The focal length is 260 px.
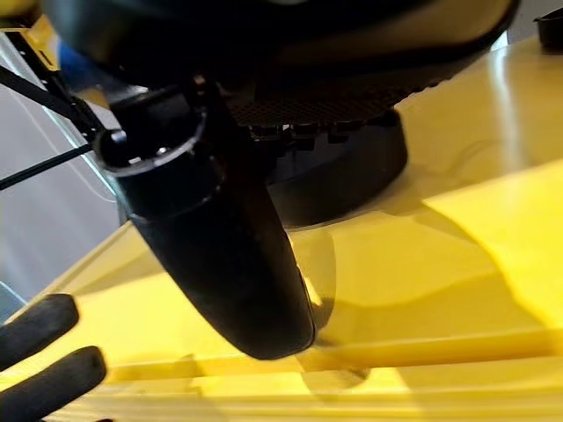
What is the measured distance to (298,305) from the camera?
7.6 centimetres

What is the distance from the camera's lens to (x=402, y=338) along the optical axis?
103 millimetres

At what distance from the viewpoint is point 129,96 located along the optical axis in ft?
0.17

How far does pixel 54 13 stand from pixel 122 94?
0.58 inches

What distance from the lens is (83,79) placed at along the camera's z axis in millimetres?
52

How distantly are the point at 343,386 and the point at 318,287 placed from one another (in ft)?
0.17

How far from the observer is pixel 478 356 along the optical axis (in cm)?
9.1

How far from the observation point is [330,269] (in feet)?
0.49

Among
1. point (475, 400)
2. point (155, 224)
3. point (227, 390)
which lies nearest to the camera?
point (155, 224)

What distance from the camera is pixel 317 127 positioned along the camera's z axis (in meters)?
0.11

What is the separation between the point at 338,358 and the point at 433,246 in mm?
74

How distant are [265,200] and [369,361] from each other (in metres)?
0.08

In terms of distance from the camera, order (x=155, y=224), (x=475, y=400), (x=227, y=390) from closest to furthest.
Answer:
(x=155, y=224), (x=475, y=400), (x=227, y=390)

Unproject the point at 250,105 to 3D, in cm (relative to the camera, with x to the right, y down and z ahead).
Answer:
(-0.7, -2.8, 6.6)

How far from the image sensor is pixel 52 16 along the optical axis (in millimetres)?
44

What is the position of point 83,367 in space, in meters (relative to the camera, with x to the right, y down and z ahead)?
(-0.088, 0.067, 0.119)

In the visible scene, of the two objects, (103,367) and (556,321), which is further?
(103,367)

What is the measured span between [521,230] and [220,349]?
156mm

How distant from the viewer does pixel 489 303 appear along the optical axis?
0.10m

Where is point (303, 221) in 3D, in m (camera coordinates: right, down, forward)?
(0.017, 0.002, 0.196)

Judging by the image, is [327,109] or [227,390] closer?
[327,109]

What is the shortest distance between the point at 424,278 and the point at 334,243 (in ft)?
0.18

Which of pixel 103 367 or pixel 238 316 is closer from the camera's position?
pixel 238 316
